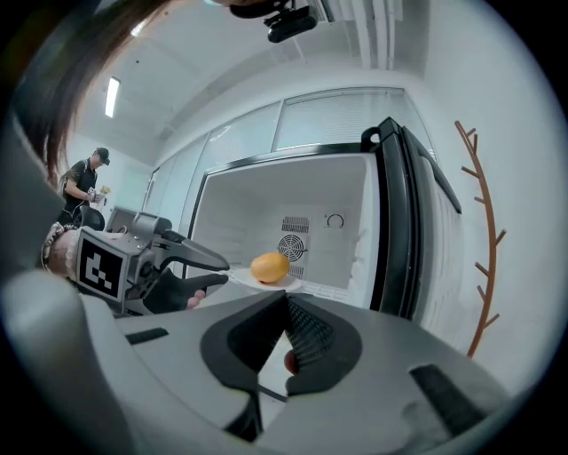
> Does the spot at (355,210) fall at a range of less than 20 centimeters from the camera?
No.
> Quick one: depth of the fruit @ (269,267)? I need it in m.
0.246 meters.
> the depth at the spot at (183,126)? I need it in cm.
222.4 centimeters.
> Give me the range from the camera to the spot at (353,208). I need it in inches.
12.8 inches.
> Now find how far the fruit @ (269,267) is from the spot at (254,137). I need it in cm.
115.9 centimeters.
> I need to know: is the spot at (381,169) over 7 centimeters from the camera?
Yes.
